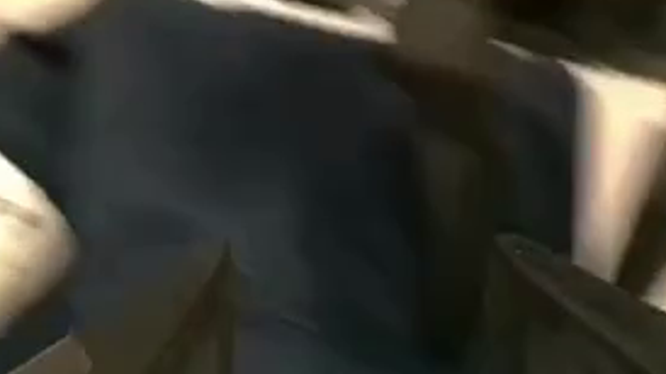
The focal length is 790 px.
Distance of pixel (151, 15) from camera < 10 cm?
no

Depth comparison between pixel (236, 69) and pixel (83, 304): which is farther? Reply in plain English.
Pixel (236, 69).

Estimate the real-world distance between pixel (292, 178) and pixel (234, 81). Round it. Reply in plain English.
They're about 4 cm apart.

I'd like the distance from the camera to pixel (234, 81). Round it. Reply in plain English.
Maybe 26 cm.

